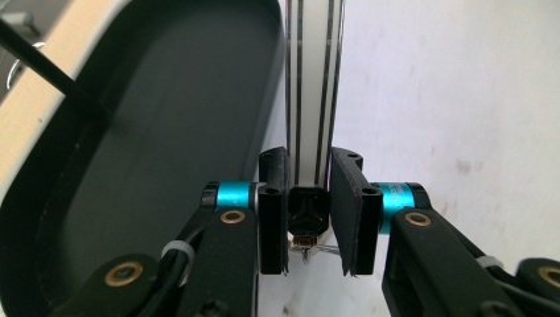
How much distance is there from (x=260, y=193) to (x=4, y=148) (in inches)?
12.39

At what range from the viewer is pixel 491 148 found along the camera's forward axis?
19.7 cm

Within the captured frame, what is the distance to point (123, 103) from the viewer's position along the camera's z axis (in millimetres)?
245

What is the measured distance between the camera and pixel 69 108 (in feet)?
0.711

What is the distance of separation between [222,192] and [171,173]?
0.147m

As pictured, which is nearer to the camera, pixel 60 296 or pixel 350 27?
pixel 60 296

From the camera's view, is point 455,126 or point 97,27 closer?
point 455,126

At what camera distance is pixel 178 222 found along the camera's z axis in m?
0.199

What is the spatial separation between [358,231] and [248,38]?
23.1 centimetres

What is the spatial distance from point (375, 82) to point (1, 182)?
0.330 meters

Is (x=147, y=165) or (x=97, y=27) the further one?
(x=97, y=27)

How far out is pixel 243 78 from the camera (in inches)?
9.53

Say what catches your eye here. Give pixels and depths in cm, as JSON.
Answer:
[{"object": "white strap", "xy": [315, 93], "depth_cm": 7.9}]

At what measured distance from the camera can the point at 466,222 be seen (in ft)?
0.587

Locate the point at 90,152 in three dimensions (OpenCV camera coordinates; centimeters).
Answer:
(-15.2, -0.5, 22.8)

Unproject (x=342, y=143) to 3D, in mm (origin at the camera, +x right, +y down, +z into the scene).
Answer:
(46, -11, 210)

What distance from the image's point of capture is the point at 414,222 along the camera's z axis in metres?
0.067

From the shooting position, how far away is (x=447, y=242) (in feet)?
0.197
